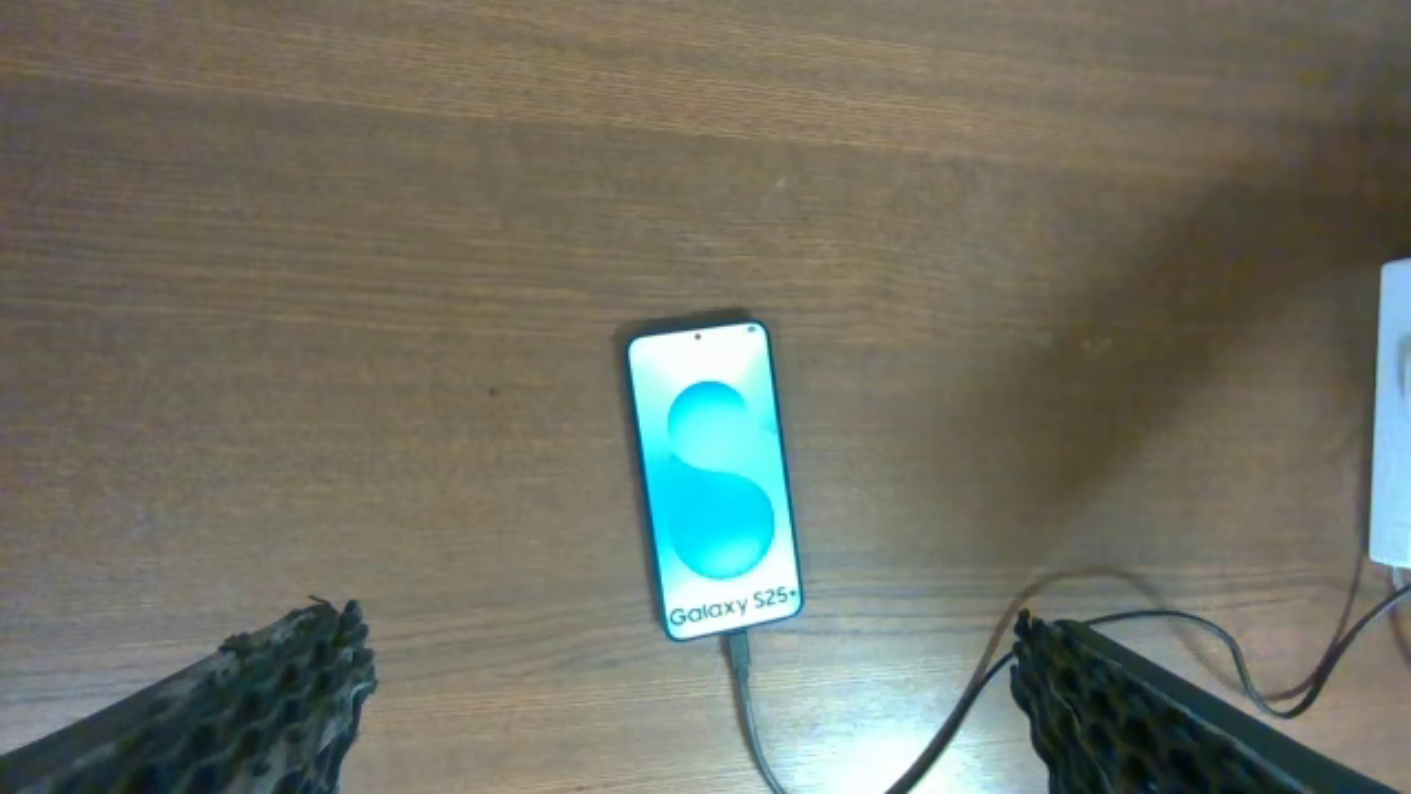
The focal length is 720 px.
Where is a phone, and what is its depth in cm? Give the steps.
Pixel: (697, 367)
Endpoints: (695, 329), (735, 629)
Span in pixels = sqrt((735 - 695)**2 + (629 - 329)**2) = 303 px
Actual span ~ 15.6 cm
Distance from the camera = focal length * actual span / span in pixels = 720 * 15.6 / 303 = 37.1 cm
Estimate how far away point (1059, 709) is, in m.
0.092
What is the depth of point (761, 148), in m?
0.379
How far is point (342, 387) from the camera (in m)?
0.334
